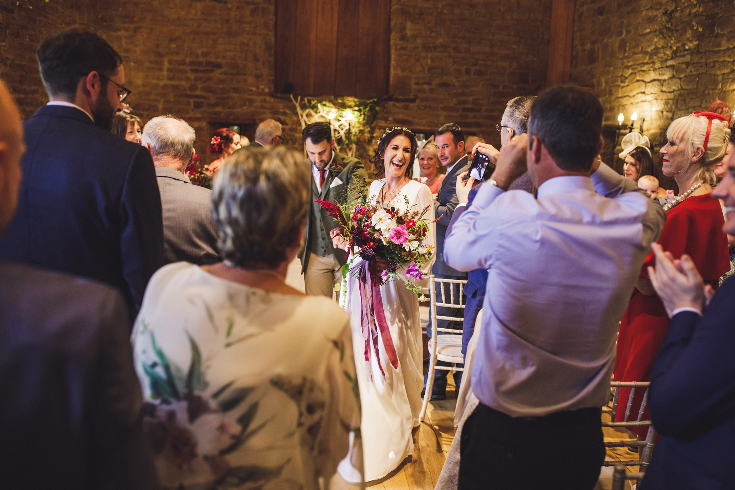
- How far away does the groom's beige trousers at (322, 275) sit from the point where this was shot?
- Maybe 372.8 centimeters.
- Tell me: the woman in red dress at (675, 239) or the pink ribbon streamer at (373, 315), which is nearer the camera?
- The woman in red dress sits closer.
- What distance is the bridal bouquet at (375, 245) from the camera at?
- It's roughly 283.7 centimeters from the lens.
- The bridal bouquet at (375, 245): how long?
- It measures roughly 85.1 centimeters.
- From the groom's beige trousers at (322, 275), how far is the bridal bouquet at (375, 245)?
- Looks like 95.4 centimeters.
